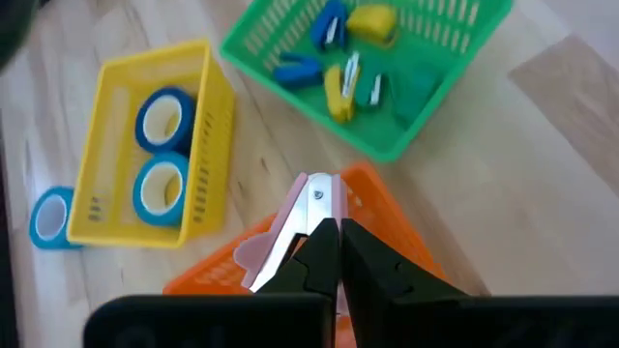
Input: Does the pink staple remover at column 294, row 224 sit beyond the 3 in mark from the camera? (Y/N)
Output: Y
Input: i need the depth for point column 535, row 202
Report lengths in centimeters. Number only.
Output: 18.7
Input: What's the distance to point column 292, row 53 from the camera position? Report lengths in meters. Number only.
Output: 0.251
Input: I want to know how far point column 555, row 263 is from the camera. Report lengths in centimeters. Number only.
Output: 17.7
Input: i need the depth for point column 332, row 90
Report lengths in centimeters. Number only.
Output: 22.8
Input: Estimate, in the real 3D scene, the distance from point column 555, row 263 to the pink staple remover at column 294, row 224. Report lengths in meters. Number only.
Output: 0.159
